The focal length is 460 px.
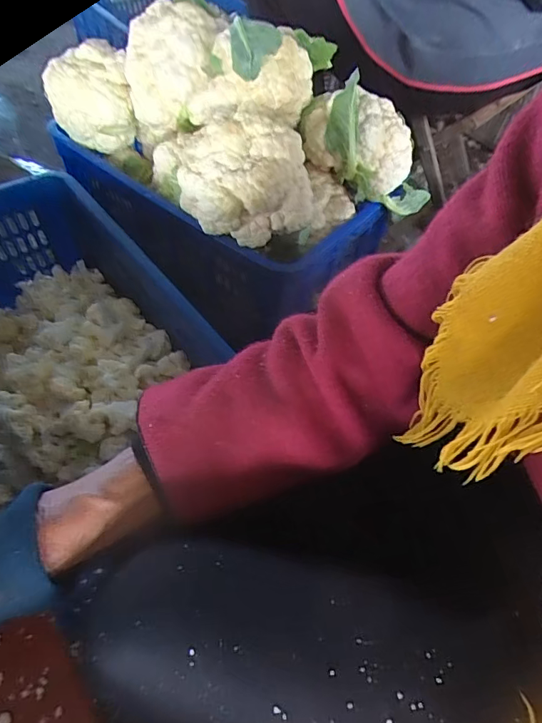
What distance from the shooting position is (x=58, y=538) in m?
0.250

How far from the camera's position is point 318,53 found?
1.972 ft

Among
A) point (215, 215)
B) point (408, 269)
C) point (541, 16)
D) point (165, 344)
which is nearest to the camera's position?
point (408, 269)

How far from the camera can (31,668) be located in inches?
10.10

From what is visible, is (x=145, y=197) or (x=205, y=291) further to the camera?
(x=205, y=291)

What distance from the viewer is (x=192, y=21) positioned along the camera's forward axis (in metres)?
0.581

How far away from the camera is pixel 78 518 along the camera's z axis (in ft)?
0.837

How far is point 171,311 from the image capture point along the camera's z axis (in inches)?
22.20

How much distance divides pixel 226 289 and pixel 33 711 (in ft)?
1.806

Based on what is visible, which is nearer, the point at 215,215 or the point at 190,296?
the point at 215,215

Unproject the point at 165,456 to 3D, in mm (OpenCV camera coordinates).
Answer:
(-62, 57, 274)

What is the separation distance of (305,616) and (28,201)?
2.177 ft

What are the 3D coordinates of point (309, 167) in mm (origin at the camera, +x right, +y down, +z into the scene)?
(53, -271, 645)

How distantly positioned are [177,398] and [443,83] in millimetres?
757

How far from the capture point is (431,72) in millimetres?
760

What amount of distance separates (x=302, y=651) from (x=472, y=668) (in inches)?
3.18

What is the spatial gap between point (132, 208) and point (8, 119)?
0.639 meters

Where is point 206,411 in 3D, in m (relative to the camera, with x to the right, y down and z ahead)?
(-0.040, 0.031, 0.288)

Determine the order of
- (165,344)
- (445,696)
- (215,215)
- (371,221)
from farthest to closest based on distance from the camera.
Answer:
(371,221) → (165,344) → (215,215) → (445,696)

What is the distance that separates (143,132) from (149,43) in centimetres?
12.3

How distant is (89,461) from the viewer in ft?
1.676

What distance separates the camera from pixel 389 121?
0.618 m

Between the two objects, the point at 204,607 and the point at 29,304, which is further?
the point at 29,304
